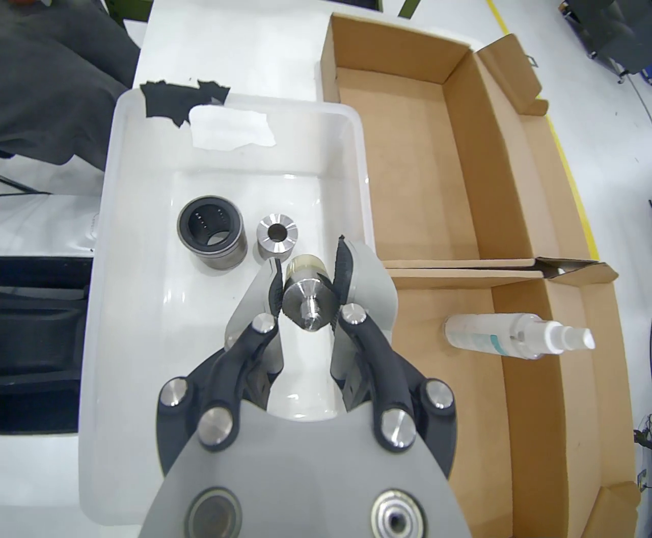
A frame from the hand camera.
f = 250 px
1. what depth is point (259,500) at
4.5 centimeters
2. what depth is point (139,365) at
22.0 centimeters
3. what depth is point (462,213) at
33.1 centimeters
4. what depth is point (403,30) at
29.9 centimeters
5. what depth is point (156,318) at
23.5 centimeters
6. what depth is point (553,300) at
25.5 centimeters
